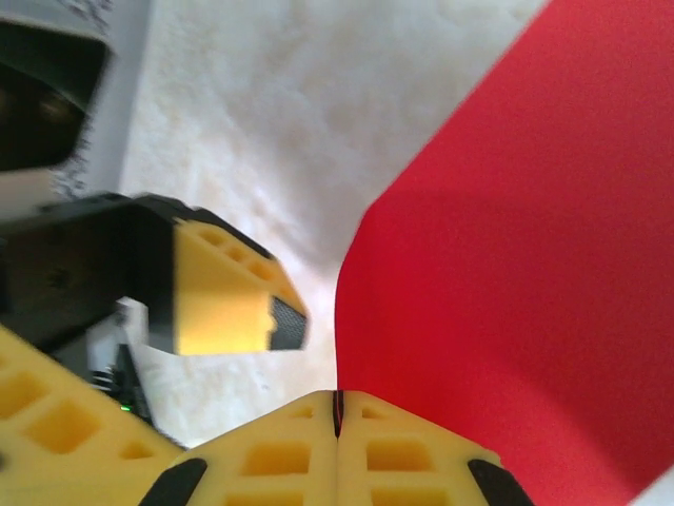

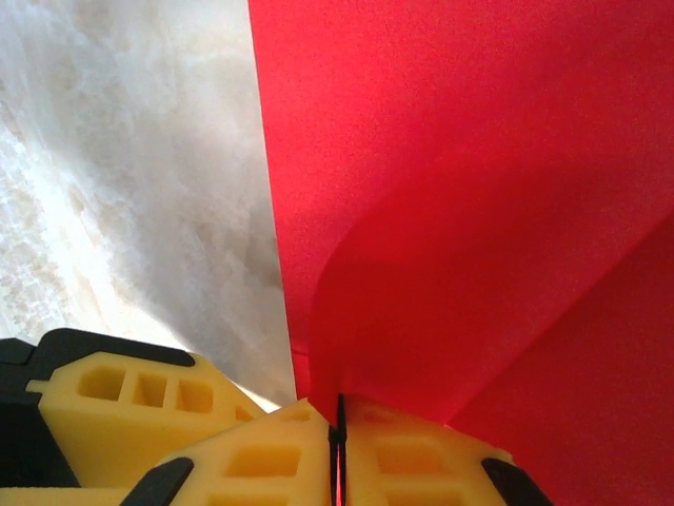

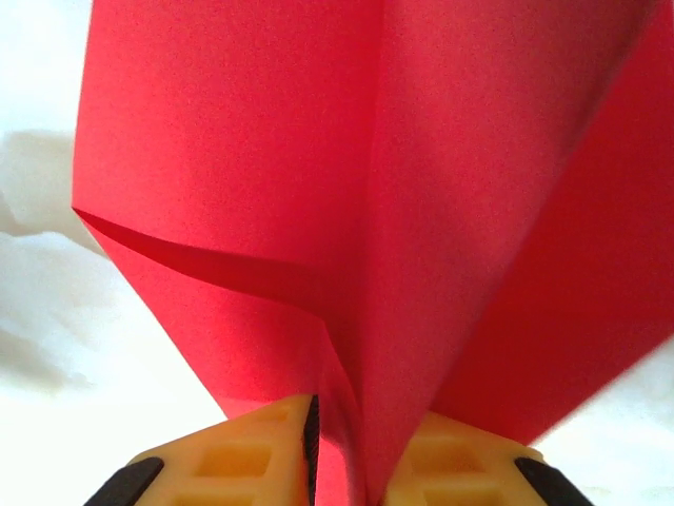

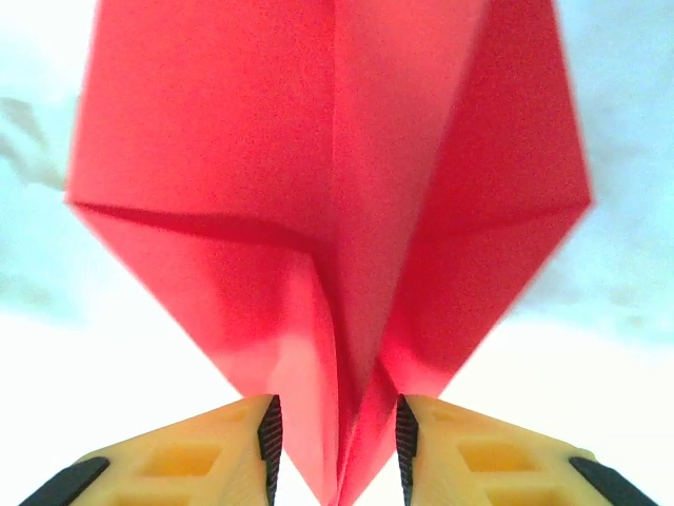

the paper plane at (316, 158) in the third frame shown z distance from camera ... 0.08 m
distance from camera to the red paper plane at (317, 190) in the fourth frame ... 0.10 m
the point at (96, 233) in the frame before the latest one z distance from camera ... 0.09 m
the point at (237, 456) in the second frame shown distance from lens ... 0.07 m
